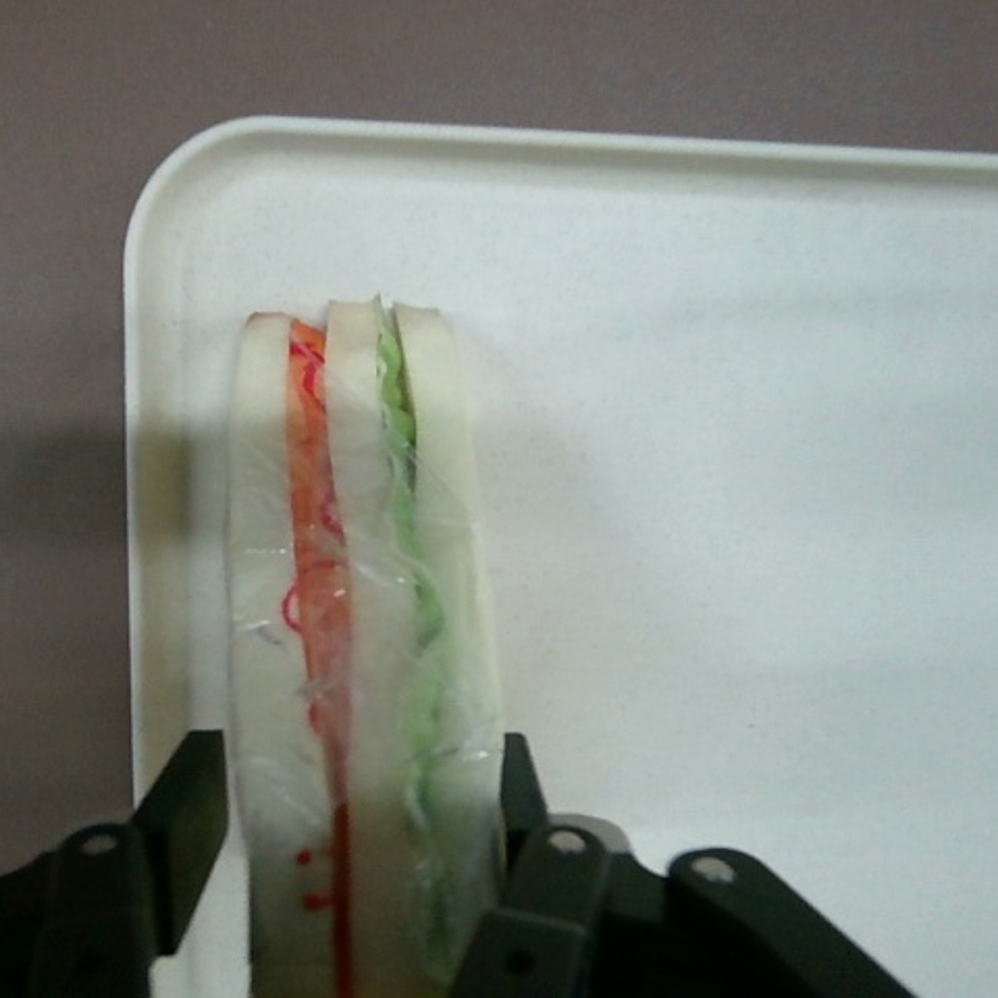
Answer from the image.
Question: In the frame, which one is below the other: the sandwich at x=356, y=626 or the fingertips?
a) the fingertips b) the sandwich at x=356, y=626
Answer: a)

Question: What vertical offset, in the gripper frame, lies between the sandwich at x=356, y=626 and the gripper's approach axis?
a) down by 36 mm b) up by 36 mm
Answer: b)

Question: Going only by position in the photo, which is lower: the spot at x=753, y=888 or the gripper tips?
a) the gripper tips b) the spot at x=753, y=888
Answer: b)

